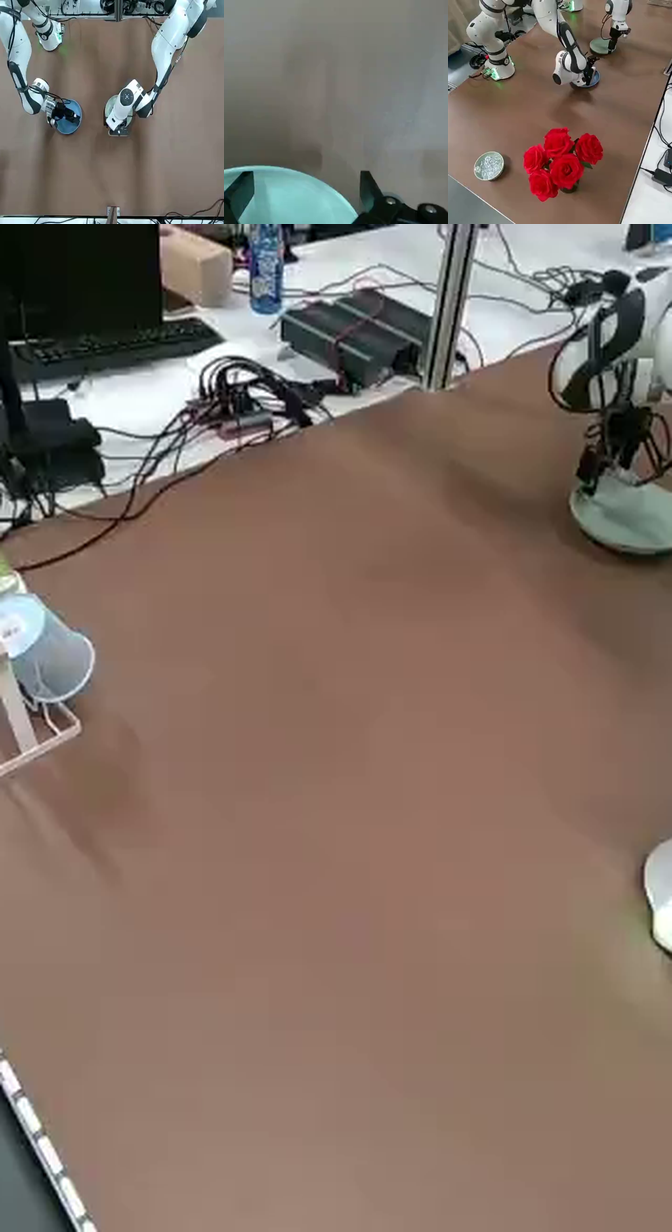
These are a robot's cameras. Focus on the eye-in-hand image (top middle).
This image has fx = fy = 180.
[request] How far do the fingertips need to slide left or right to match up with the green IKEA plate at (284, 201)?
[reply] Left by 19 mm.
